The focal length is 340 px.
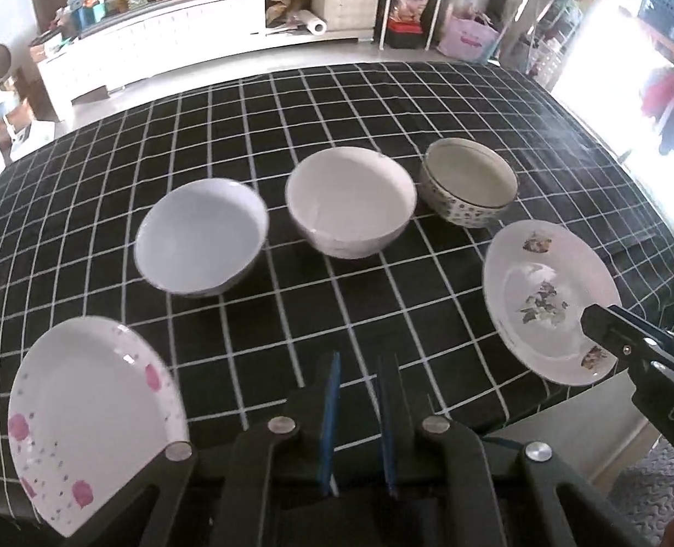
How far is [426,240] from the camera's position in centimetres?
33.1

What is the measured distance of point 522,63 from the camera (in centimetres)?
151.6

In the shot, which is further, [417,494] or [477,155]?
[477,155]

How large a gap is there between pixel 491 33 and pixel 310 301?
5.900ft

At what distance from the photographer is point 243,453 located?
0.220 ft

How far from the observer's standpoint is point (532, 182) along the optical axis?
394 millimetres

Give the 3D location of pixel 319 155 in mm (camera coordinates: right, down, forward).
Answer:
(-16, -108, 295)

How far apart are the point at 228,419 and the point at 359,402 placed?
104 millimetres

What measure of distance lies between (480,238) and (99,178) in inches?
19.02

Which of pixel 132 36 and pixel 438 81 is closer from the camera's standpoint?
pixel 438 81

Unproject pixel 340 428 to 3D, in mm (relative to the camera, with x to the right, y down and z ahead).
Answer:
(1, 119, 238)

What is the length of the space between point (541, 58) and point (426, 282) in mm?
2277

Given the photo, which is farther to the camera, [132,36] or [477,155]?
[132,36]

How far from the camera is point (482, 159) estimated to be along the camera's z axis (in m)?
0.327

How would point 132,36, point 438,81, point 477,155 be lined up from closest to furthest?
point 477,155, point 438,81, point 132,36

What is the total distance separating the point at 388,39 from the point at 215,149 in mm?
1529

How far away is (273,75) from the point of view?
48.6cm

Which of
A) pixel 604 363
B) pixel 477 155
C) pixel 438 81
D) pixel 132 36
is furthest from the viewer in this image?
pixel 132 36

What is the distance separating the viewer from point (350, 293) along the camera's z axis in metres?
0.297

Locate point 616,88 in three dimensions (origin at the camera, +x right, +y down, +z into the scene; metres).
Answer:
(1.394, -0.941, 1.048)

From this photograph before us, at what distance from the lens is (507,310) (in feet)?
0.941

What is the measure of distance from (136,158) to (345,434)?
1.363 ft

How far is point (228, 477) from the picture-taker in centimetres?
5.9
